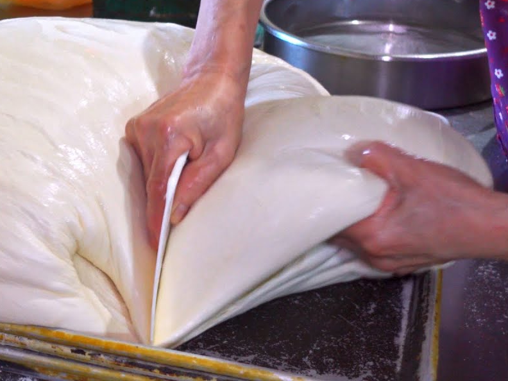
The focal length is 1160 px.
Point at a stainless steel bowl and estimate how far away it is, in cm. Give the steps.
Location: (383, 38)
Opposite edges: (262, 15), (486, 59)
Apparent size = √((486 - 262)² + (59 - 15)²) = 228 px
Real size ≈ 27.5 cm
Depth = focal length · real size / apparent size = 1160 · 27.5 / 228 = 139.9 cm
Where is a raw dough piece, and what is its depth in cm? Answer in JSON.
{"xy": [66, 185], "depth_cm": 94.4}
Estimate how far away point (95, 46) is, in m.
1.056
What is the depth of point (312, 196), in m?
0.928
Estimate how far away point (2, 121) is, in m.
0.973
